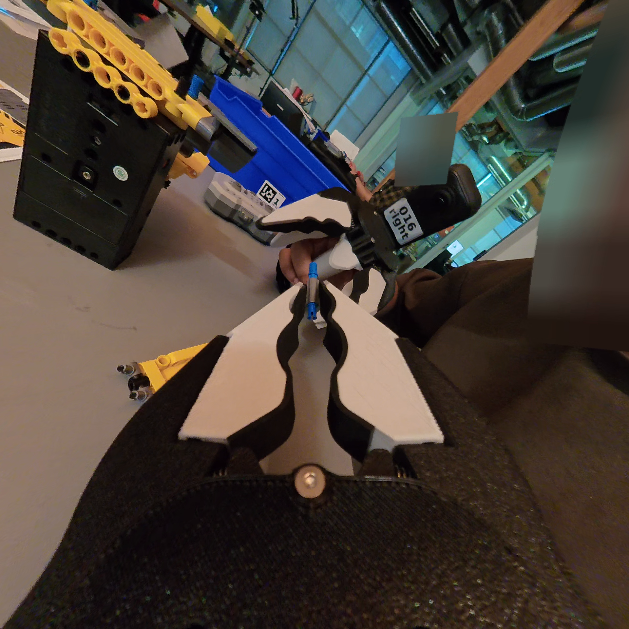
Which is at less depth: the spot at (191, 214) or the spot at (347, 142)?
The spot at (191, 214).

the spot at (73, 215) vs the spot at (176, 187), which is further away
The spot at (176, 187).

Estimate depth: the spot at (411, 435).
6.4 centimetres.

